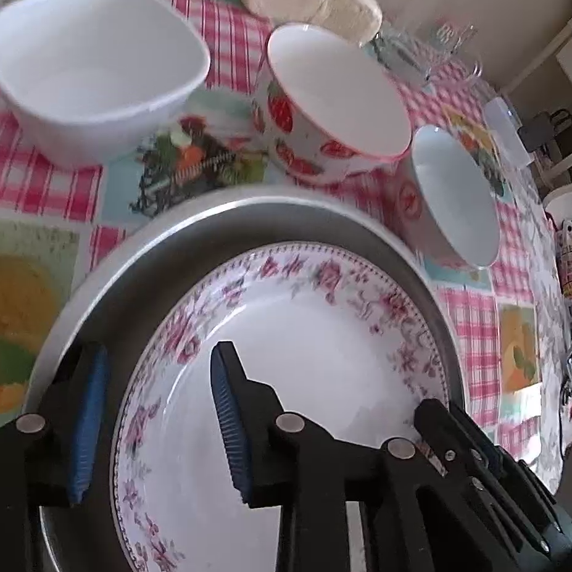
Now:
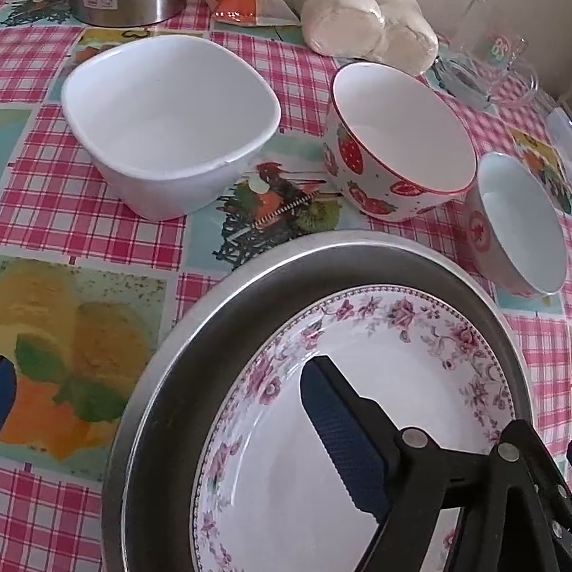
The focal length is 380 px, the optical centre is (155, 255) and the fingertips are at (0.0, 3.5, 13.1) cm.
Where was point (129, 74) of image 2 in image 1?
[55, 19]
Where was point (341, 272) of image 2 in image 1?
[264, 228]
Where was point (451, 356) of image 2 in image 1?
[379, 321]
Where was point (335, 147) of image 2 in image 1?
[265, 104]
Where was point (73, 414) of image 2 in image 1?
out of view
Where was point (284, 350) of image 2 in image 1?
[203, 306]
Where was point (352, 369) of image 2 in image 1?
[272, 331]
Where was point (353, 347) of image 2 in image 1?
[276, 307]
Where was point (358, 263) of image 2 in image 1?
[282, 220]
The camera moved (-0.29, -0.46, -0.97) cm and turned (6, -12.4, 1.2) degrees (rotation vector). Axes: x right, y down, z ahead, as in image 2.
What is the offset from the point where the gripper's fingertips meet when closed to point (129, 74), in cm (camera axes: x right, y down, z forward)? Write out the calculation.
Match in image 1: (55, 19)
Lens distortion: too large to triangulate
Estimated depth ≈ 21.8 cm
Right of the camera ≈ -1.6 cm
Down from the camera ≈ -11.3 cm
From the fingertips = (right, down, depth) - fingertips = (-1.6, -11.3, 21.8) - (0.0, 3.5, 13.1) = (-1.6, -14.8, 8.7) cm
Would the fingertips close on that exact spot? no
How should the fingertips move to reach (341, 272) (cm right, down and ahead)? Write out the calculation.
Match in image 1: (264, 228)
Lens distortion: too large to triangulate
Estimated depth ≈ 15.0 cm
Right of the camera ≈ 8.0 cm
Down from the camera ≈ 0.7 cm
From the fingertips = (right, down, depth) - fingertips = (8.0, 0.7, 15.0) - (0.0, 3.5, 13.1) = (8.0, -2.8, 1.9) cm
Would the fingertips close on that exact spot? no
